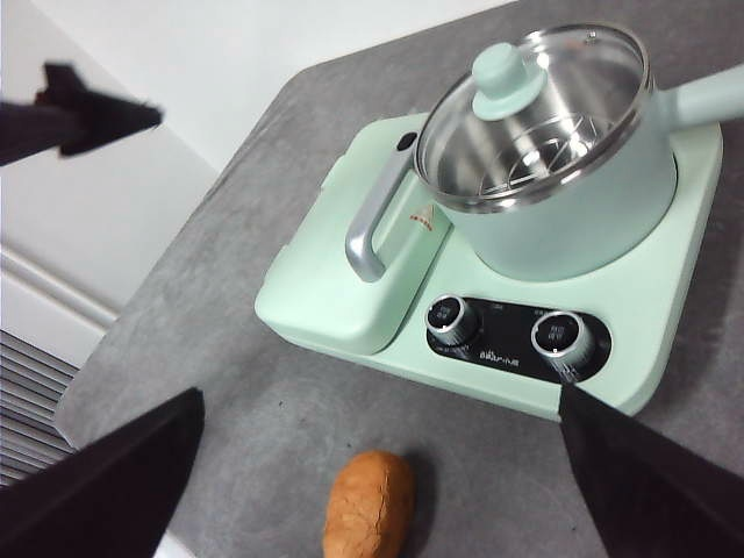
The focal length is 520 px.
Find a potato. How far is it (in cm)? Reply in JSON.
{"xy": [370, 502], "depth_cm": 36.1}
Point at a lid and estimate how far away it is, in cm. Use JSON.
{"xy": [546, 107], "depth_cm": 33.9}
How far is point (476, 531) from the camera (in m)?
0.35
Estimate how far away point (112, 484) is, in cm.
8.8
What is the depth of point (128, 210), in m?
1.51
